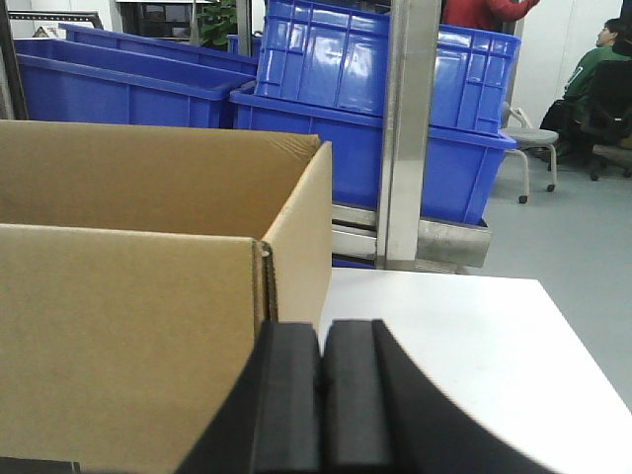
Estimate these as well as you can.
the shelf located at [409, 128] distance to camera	72.8 centimeters.
